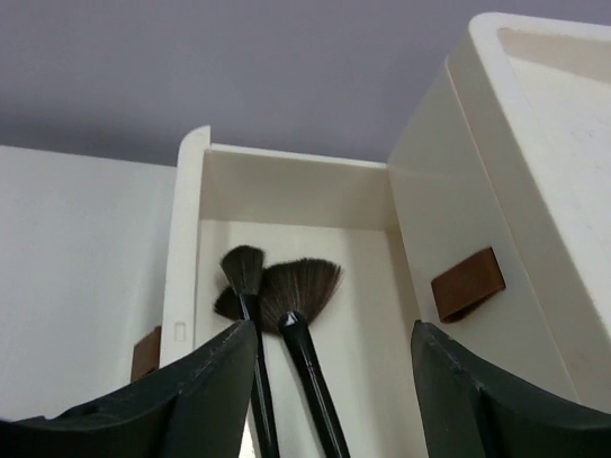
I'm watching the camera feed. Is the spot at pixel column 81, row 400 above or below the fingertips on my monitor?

The spot at pixel column 81, row 400 appears below the fingertips in the image.

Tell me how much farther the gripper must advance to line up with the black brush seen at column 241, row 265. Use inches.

About 3.9 inches.

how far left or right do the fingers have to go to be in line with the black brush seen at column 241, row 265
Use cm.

It comes to 5.6 centimetres left.

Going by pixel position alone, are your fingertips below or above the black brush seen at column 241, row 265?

In the photo, the fingertips are below the black brush seen at column 241, row 265.

